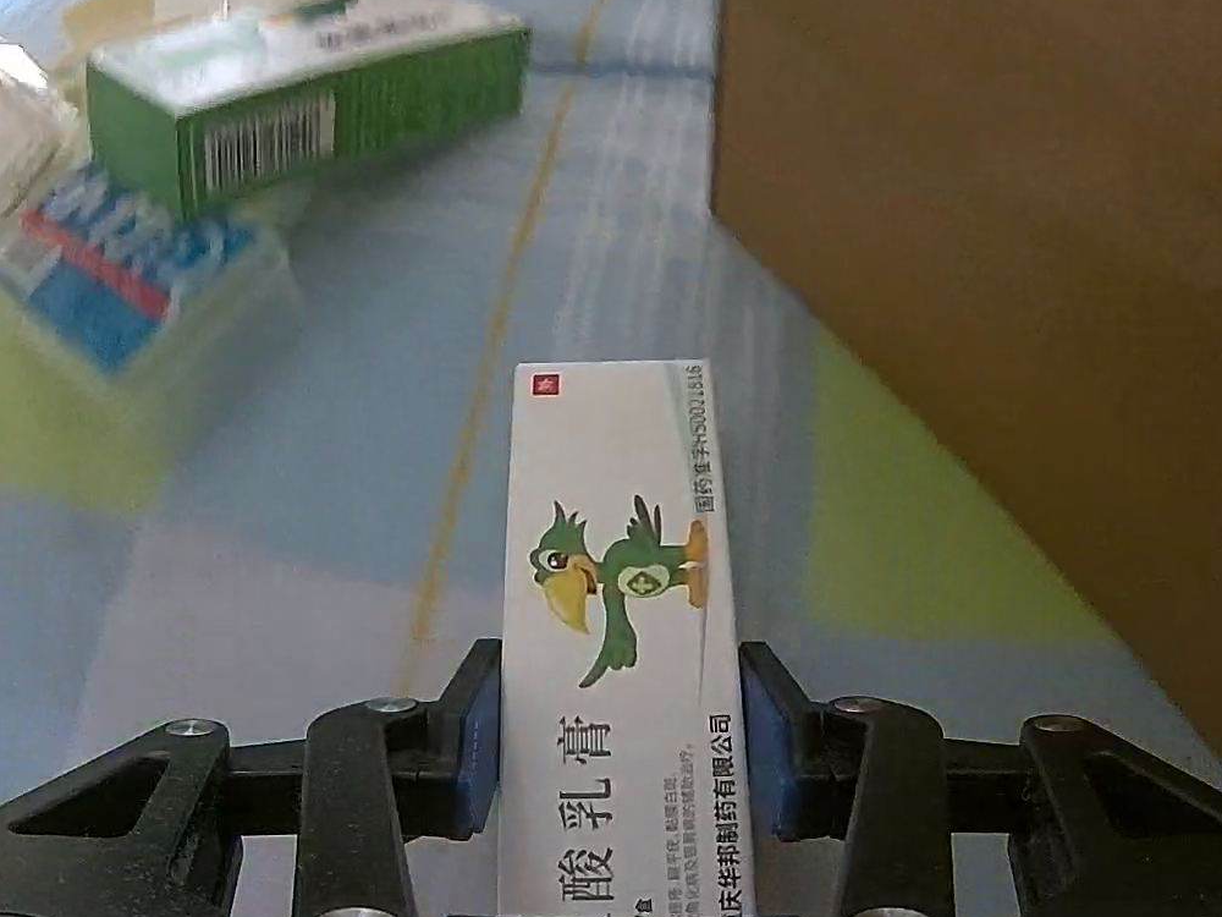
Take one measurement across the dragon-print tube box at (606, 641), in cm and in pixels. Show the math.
Physical size ≈ 3.3 cm
Endpoints: (503, 644), (735, 639)
Apparent size = √((735 - 503)² + (644 - 639)²) = 232 px
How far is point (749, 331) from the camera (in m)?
0.21
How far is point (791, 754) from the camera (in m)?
0.10
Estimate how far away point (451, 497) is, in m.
0.19
